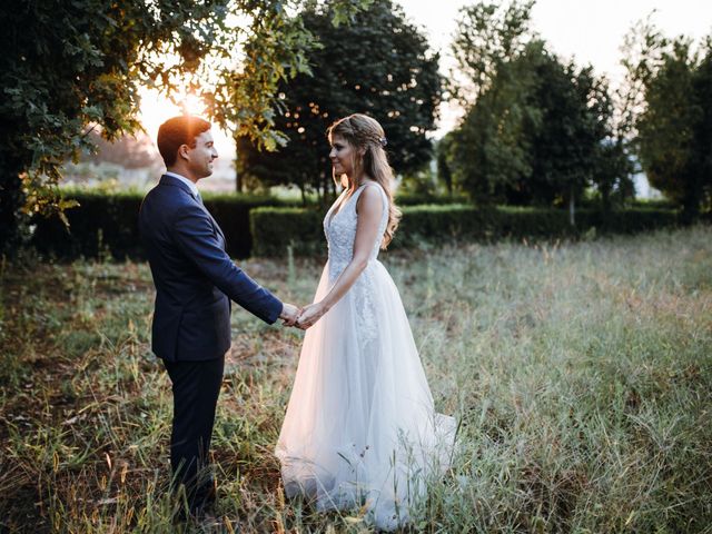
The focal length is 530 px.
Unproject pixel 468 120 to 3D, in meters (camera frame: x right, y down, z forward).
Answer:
(3.32, -4.30, 15.44)

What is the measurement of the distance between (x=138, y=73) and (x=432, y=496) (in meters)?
4.11

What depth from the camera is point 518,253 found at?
443 inches

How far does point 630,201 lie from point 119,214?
776 inches

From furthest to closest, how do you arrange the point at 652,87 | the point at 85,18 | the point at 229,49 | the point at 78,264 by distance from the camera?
the point at 652,87 > the point at 78,264 > the point at 229,49 > the point at 85,18

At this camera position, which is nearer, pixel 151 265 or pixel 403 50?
pixel 151 265

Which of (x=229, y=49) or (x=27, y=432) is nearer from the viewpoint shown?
(x=27, y=432)

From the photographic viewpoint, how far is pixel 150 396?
14.4 ft

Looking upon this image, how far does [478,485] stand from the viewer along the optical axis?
2.76 metres

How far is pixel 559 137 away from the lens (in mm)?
18234

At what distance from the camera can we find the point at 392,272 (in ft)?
32.5

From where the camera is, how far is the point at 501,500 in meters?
2.87

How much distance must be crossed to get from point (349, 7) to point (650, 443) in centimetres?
417

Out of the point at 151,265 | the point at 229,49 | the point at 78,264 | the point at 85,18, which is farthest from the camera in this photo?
the point at 78,264

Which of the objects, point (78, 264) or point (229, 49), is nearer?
point (229, 49)

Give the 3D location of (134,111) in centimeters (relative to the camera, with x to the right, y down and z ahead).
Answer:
(-173, -121, 410)

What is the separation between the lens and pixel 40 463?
3457 millimetres

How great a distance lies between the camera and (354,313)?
129 inches

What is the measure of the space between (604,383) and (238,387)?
3047 millimetres

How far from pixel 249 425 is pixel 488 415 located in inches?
69.8

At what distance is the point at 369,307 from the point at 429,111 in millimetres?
11029

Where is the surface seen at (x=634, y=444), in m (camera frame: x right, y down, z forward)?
(1.85, 1.18, 3.49)

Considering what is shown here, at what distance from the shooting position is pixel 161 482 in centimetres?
329
